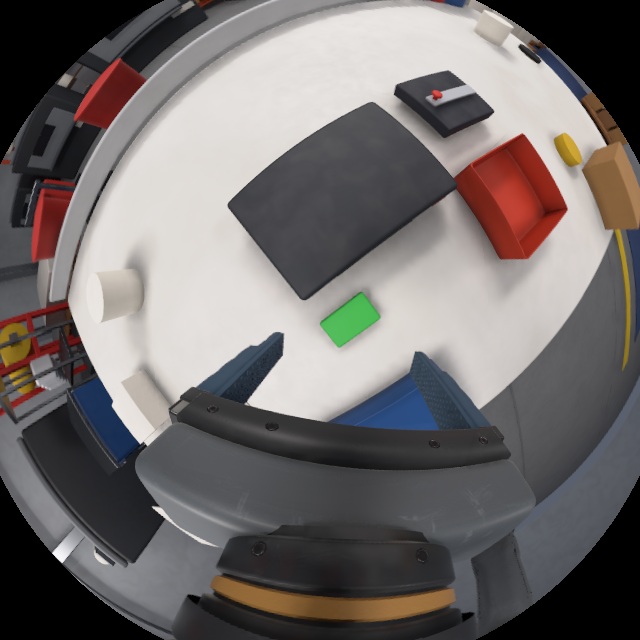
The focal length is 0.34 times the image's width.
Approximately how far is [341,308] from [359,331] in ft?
0.159

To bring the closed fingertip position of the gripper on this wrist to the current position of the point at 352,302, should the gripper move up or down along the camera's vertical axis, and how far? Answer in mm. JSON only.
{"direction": "up", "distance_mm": 61}

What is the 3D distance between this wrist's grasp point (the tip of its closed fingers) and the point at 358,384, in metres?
0.213

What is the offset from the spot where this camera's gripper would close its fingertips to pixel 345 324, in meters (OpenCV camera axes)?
(0.014, -0.026, 0.147)

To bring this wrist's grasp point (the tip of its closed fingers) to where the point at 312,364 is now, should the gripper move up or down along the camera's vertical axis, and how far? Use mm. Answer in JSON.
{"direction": "down", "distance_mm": 50}

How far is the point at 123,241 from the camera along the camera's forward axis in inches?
15.55

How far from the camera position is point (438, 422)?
0.384ft

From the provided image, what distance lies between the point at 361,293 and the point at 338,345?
0.095 meters

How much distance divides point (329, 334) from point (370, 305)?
83mm

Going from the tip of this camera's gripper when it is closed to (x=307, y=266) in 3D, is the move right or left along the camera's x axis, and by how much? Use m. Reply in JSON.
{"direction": "left", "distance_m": 0.044}

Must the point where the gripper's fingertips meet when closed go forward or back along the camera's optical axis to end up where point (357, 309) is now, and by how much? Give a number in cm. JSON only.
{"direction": "forward", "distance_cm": 13.9}

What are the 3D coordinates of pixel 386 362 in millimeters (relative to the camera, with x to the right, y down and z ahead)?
(122, 78, 375)

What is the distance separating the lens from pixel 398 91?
21.6 centimetres

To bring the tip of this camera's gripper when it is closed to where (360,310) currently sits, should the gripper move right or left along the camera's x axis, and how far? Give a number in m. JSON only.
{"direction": "right", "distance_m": 0.038}

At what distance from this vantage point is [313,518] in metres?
0.034

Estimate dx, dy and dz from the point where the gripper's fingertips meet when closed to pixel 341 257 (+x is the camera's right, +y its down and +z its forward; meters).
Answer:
(0.001, -0.115, 0.069)

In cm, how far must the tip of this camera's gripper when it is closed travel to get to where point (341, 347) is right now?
17.6

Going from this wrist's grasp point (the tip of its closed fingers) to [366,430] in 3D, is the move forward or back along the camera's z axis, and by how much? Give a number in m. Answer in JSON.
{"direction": "back", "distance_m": 0.135}

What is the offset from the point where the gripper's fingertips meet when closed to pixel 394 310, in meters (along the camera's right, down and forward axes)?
(0.100, -0.049, 0.149)

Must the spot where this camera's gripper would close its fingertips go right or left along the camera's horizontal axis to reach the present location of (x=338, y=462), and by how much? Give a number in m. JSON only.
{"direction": "left", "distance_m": 0.022}
